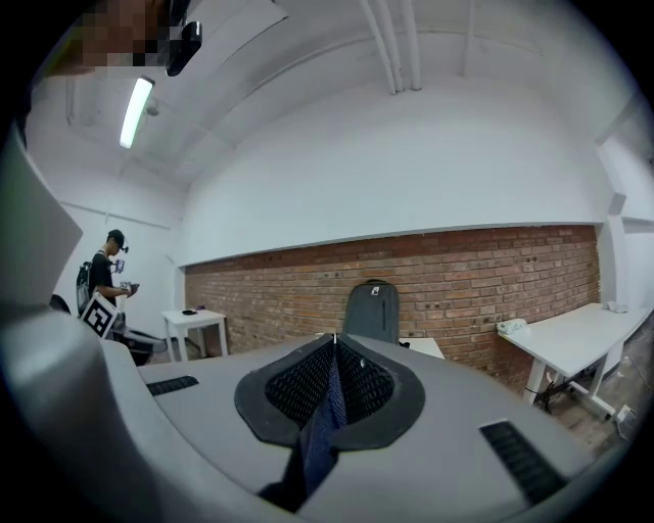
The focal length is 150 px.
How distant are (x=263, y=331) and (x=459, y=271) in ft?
5.414

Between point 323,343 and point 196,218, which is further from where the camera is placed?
point 196,218

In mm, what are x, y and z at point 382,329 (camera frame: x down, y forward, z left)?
(343, 704, -237)

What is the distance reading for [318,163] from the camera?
1090 mm

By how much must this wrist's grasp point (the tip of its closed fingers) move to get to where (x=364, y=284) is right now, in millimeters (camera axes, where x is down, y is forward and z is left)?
(106, 861, -198)

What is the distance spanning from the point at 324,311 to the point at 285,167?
1.266m

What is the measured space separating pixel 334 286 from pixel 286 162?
1157mm

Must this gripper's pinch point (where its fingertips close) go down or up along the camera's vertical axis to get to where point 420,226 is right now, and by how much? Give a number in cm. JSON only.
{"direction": "up", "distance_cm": 24.1}

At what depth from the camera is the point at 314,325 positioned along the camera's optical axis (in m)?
1.126

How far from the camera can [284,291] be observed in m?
1.265

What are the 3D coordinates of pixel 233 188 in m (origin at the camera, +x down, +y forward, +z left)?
(-0.837, 1.535, 1.185)

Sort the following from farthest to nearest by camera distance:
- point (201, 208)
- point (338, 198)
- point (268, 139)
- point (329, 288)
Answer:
point (201, 208) > point (268, 139) > point (329, 288) > point (338, 198)

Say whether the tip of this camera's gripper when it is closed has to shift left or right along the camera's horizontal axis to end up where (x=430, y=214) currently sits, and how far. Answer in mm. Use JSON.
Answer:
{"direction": "right", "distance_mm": 551}

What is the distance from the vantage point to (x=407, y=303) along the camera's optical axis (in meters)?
0.905

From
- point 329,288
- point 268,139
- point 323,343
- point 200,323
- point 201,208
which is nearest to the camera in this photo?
point 323,343

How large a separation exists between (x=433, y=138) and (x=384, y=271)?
3.207 ft

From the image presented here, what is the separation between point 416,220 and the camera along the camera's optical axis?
80.4 centimetres

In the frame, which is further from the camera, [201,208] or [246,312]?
[201,208]

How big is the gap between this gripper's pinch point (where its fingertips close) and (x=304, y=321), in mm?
1166

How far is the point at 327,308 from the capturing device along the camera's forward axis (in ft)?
3.614

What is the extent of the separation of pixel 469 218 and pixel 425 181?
1.092 feet

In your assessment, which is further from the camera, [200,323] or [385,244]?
[200,323]

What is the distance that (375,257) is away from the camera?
1.017m

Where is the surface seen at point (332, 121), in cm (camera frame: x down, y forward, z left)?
(-121.6, 108.8, 1.6)

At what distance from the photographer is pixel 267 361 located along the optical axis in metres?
0.065

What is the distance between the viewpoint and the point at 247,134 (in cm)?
158.8

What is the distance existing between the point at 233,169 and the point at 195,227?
3.664 feet
